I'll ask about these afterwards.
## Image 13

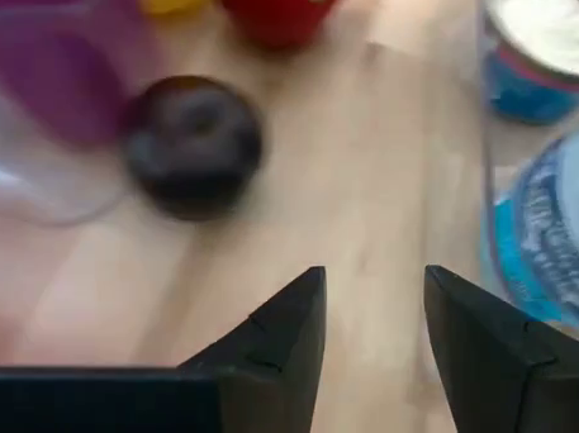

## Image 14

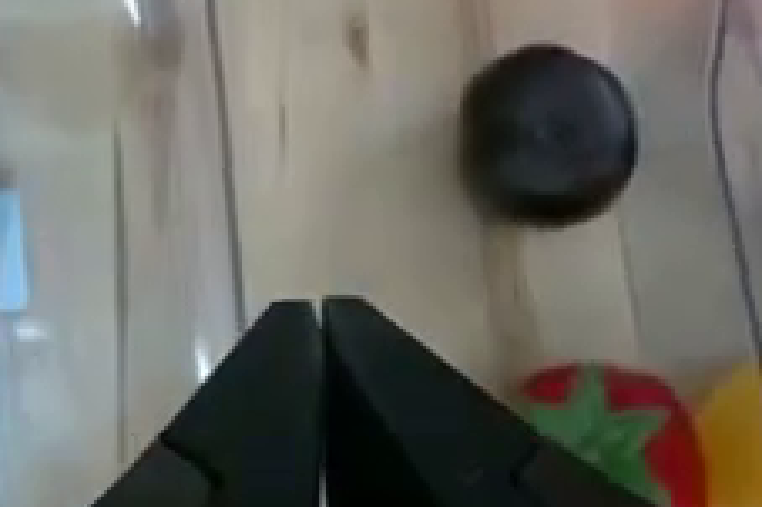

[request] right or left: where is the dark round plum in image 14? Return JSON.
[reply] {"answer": "right"}
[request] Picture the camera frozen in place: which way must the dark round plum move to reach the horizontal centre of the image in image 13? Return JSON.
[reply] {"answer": "right"}
